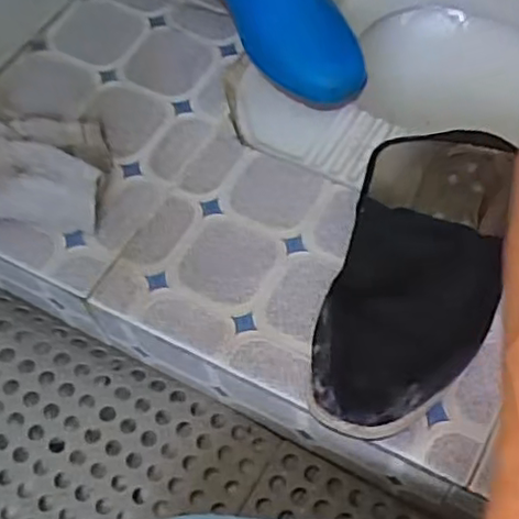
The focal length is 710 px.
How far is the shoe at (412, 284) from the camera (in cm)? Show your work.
Edges: (466, 131), (365, 437)
Physical span parallel to the image plane: about 22.6 cm
Span in pixels = sqrt((466 - 365)^2 + (437 - 131)^2) = 322 px
Depth = focal length * physical span / span in pixels = 710 * 22.6 / 322 = 49.8 cm
